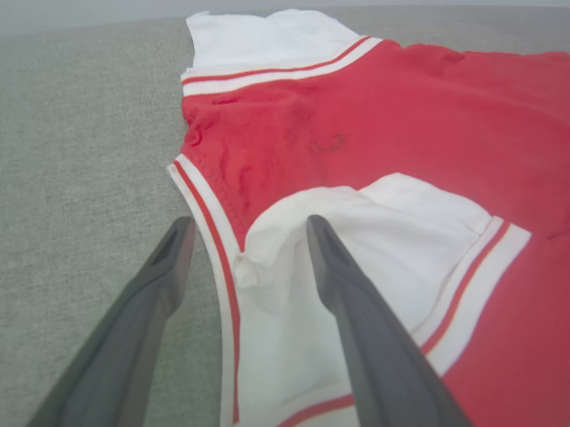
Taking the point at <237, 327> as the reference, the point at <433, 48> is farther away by 10 cm.
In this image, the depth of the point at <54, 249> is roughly 13 cm.
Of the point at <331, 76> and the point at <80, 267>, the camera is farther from the point at <331, 76>.
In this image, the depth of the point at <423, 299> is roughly 14 cm.
